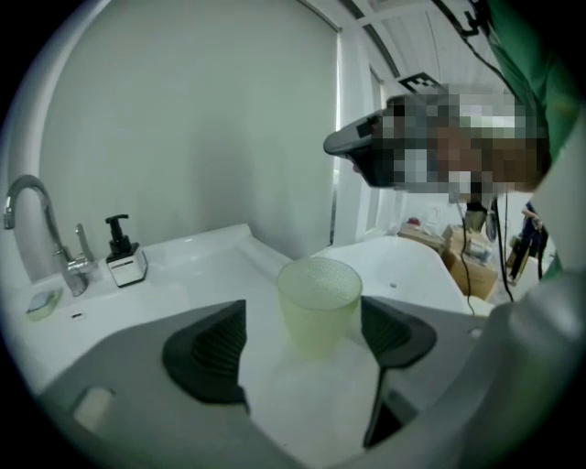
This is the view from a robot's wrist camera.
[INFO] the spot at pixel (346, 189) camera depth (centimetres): 98
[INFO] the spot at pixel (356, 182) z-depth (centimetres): 95
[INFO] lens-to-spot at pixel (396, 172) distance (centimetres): 17
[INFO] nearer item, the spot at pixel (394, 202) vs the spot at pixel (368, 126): spot at pixel (368, 126)
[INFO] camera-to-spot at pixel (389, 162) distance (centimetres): 16
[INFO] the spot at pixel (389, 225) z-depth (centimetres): 198
